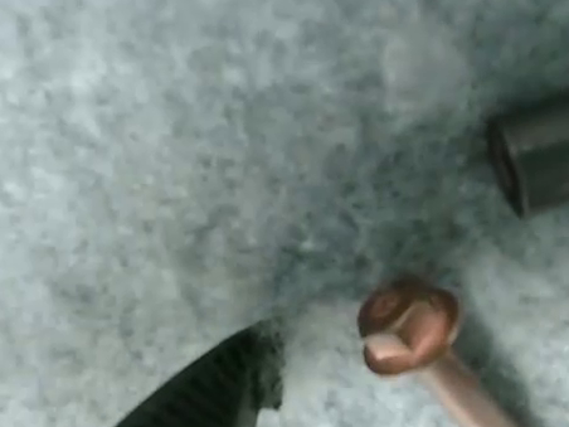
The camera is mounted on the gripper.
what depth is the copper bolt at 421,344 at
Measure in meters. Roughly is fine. Roughly 0.10 meters.
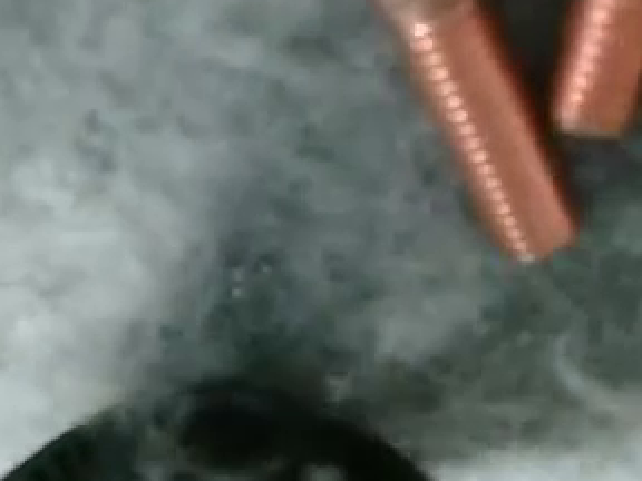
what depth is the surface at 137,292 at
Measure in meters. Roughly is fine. Roughly 0.11 meters.
